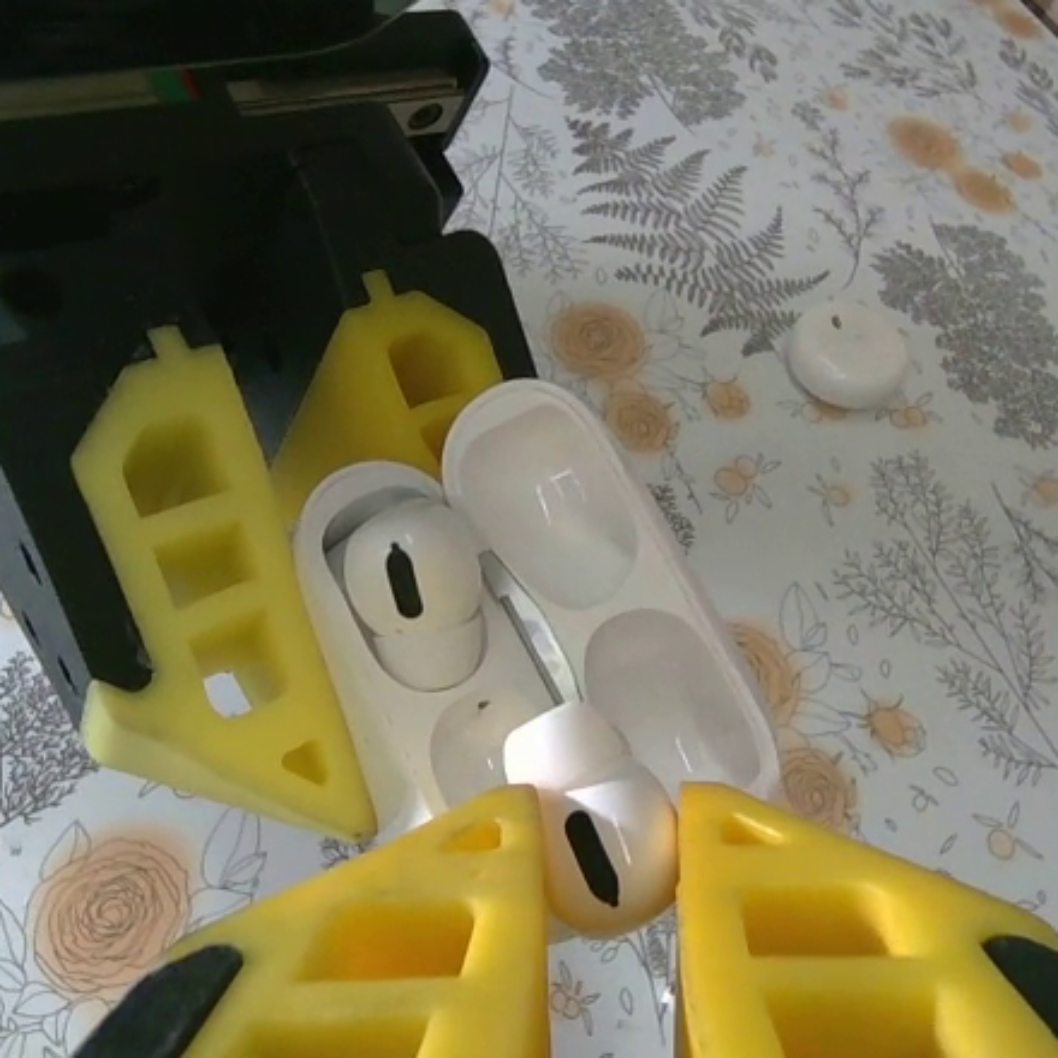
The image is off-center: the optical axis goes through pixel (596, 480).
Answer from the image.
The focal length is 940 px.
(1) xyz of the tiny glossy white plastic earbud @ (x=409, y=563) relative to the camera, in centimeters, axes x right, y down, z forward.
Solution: (-2.0, 0.9, 10.4)
